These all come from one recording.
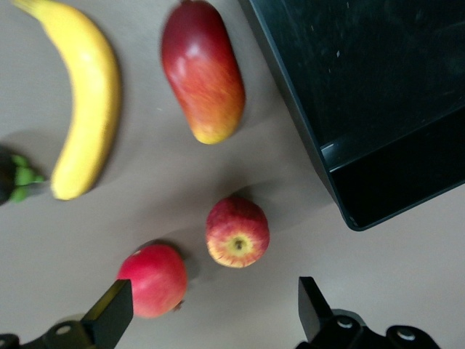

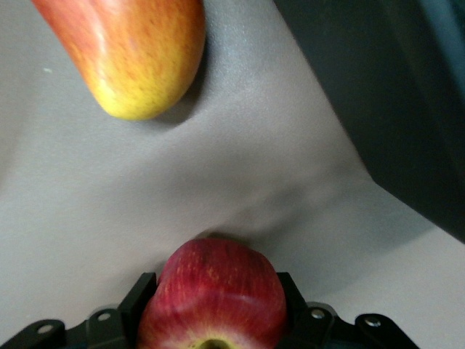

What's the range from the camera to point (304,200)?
Around 16.6 cm.
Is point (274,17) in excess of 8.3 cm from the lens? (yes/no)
Yes.
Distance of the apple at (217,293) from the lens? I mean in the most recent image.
Around 11.1 cm.
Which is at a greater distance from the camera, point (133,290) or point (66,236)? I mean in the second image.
Point (66,236).
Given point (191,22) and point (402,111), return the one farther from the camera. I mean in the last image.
Point (191,22).
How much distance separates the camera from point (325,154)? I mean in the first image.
Around 32.1 cm.
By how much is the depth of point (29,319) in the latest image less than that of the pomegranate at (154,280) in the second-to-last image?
12.1 cm.
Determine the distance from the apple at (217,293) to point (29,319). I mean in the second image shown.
Around 14.7 cm.
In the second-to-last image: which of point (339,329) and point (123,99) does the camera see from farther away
Point (123,99).
